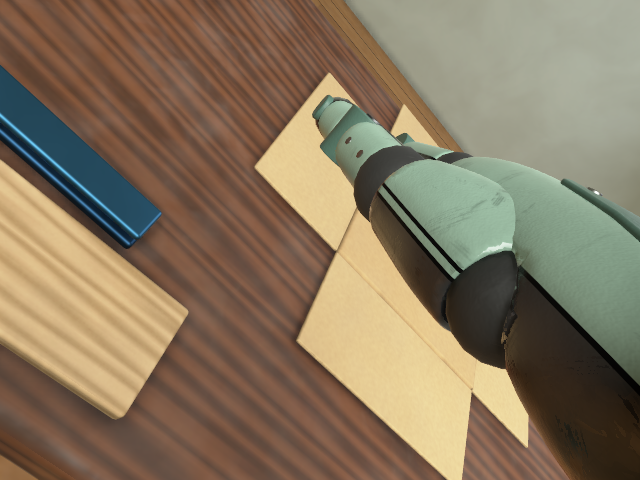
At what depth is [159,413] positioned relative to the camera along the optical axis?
1.000 ft

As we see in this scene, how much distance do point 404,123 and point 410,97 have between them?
2230mm

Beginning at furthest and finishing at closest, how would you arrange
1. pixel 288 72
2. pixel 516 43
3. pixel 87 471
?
pixel 516 43 → pixel 288 72 → pixel 87 471

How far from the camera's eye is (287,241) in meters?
0.443

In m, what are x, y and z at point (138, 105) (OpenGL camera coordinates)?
(-0.139, 0.103, -0.388)

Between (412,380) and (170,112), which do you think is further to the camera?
(412,380)

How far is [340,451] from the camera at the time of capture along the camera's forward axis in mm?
390

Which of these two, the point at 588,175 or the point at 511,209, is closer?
the point at 511,209

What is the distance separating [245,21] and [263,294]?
1.003ft

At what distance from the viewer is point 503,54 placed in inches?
102.90

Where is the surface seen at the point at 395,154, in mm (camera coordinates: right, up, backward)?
(16, 18, -105)

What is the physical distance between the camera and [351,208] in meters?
0.521

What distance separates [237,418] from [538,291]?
1.004 ft

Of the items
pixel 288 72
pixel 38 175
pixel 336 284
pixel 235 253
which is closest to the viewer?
pixel 38 175

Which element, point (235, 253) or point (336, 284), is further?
point (336, 284)

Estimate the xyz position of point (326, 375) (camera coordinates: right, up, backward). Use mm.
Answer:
(5, -110, -412)

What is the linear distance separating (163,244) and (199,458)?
5.60 inches

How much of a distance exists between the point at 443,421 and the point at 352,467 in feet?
0.431

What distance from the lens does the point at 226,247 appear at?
15.46 inches

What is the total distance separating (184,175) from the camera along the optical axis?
39.2 centimetres

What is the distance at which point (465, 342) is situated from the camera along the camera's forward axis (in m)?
0.079

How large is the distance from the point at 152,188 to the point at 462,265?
32.4 cm

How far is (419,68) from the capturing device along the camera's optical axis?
2.793 m
